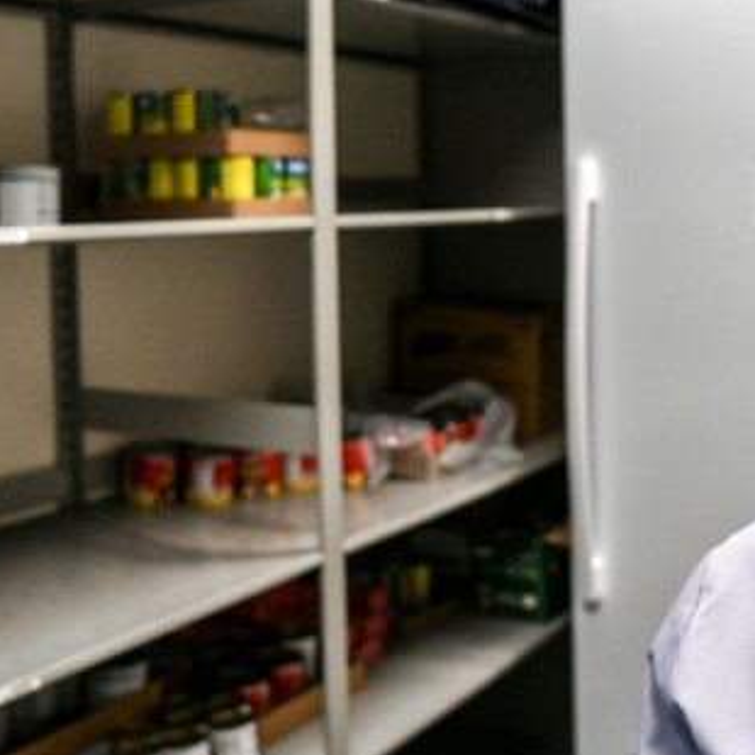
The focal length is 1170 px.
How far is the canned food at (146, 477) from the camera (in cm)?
222.3
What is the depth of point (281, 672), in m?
2.17
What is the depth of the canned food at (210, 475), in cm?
225.8
